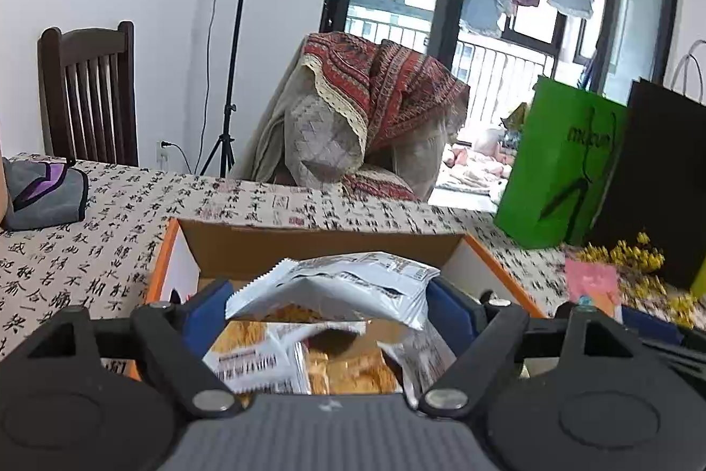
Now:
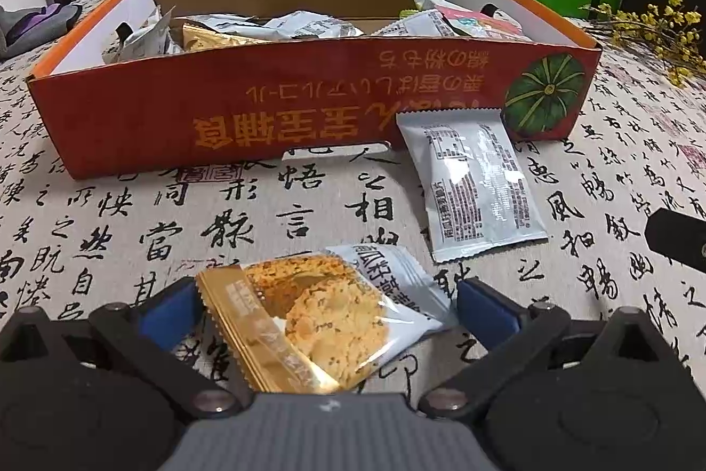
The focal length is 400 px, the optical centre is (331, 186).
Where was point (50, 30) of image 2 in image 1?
[62, 211]
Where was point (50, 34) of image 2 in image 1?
[62, 216]
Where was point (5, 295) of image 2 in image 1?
out of view
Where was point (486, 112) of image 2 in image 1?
hidden
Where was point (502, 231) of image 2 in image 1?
out of view
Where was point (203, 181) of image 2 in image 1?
out of view
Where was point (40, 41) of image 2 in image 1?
[50, 223]
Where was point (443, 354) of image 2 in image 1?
out of view
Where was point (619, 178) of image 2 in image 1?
hidden
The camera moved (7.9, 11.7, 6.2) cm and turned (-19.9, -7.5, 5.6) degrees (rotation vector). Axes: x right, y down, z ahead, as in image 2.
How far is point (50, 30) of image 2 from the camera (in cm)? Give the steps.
In image 1: (62, 211)
Lens distortion: too large to triangulate
Depth by eye ≈ 40.4 cm
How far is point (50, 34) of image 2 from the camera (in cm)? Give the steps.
In image 1: (62, 216)
Lens distortion: too large to triangulate
Depth by eye ≈ 40.4 cm
